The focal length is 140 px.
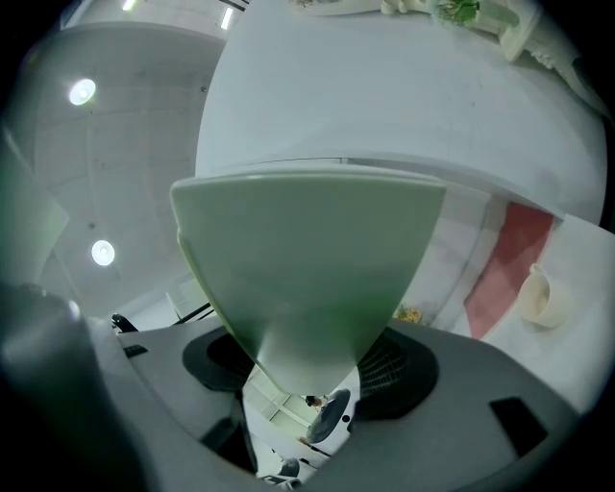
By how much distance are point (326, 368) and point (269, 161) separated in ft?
1.463

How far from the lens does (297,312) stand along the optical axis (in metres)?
0.048

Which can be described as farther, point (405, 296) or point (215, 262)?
point (405, 296)

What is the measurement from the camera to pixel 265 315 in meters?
0.049

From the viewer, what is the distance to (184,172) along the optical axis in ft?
10.539

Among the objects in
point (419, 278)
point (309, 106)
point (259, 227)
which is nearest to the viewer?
point (259, 227)

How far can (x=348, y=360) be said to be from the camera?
0.069 metres

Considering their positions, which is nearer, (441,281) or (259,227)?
(259,227)

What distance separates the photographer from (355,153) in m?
0.254

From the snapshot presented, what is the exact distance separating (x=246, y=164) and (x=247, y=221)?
1.652ft

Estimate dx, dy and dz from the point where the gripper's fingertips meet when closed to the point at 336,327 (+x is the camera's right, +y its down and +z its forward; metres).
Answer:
(0.018, -0.019, -0.054)

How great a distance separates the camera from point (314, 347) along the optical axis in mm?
60

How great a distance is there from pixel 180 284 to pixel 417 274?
438.2 centimetres

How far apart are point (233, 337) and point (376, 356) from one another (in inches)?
2.86

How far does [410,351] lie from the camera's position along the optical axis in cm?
4.3

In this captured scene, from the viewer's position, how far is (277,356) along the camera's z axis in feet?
0.212

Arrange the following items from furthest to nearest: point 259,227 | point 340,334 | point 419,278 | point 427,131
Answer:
1. point 419,278
2. point 427,131
3. point 340,334
4. point 259,227

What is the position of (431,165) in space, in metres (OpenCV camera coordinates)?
(0.213, -0.133, 0.191)

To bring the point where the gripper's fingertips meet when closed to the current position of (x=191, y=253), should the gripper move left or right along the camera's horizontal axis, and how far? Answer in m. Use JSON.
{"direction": "left", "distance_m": 0.028}

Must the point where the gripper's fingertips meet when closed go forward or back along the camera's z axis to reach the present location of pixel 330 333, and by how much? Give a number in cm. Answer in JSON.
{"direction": "back", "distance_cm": 5.2}

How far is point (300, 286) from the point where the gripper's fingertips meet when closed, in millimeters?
76

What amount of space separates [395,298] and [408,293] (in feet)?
2.077

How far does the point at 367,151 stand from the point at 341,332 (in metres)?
0.297

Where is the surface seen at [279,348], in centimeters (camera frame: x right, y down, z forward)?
(-1.4, 5.1, 6.0)

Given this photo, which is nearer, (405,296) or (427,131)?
(427,131)

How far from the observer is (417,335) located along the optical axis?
47mm

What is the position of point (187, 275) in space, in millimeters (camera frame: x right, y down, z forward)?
(-3037, 832, 2982)
